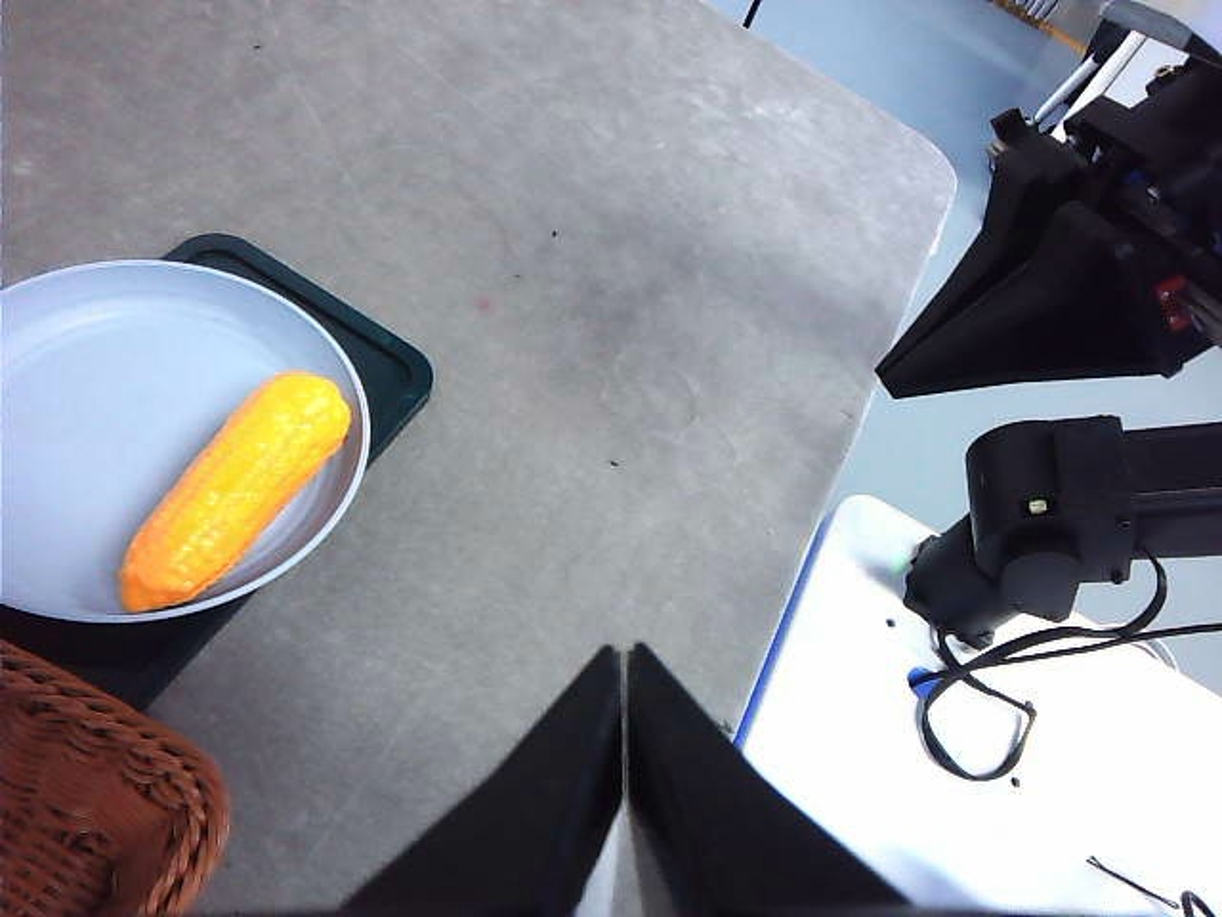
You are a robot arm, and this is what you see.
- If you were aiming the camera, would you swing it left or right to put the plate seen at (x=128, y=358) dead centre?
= left
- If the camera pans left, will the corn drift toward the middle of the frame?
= yes
